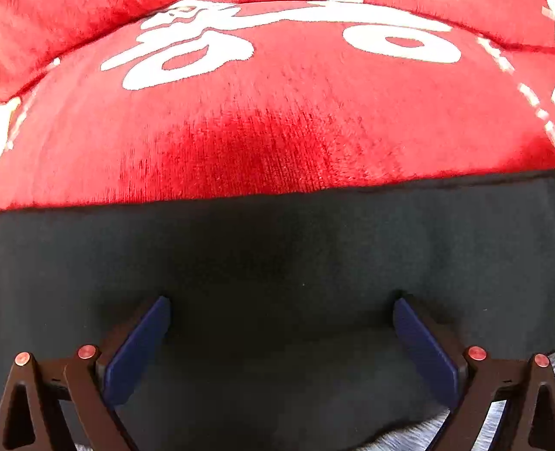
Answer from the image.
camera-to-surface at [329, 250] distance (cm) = 11.6
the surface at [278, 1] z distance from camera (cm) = 21.1
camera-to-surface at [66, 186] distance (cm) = 15.4
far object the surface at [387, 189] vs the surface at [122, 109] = surface at [122, 109]
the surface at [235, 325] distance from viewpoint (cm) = 10.6
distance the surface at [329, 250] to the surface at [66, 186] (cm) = 19.1
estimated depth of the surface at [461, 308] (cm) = 10.4
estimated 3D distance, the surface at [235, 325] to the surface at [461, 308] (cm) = 10.8
